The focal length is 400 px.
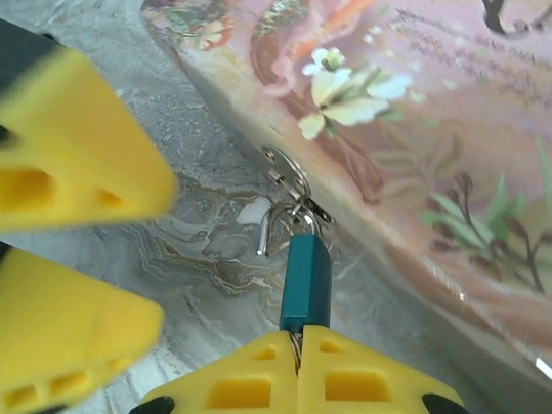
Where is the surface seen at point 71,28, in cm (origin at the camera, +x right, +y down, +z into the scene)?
(-20.4, -17.8, 40.0)

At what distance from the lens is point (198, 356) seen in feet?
0.59

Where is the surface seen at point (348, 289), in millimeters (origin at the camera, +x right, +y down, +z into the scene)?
(31, 35, 170)

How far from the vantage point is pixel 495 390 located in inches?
4.77

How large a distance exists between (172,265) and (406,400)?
0.538ft

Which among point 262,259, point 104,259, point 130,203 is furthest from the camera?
point 104,259

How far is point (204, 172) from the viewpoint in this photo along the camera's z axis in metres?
0.23

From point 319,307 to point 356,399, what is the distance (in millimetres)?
29

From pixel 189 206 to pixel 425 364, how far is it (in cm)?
14.3

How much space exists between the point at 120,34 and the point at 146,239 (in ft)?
0.75

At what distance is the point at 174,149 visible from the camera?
25.4 cm

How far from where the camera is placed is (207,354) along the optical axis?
178mm

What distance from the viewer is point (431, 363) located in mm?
145

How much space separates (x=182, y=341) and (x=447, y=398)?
0.473 feet

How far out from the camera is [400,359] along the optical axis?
14.9 cm

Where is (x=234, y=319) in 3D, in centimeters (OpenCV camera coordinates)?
(-1.9, 5.0, 18.2)

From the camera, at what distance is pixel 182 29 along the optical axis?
0.17m

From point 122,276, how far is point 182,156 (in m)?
0.08

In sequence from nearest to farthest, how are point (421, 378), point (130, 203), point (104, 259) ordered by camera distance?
1. point (421, 378)
2. point (130, 203)
3. point (104, 259)

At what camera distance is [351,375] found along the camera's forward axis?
0.07 m

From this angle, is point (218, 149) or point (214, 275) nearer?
point (214, 275)

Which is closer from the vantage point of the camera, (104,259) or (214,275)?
(214,275)

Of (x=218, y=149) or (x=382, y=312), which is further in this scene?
(x=218, y=149)
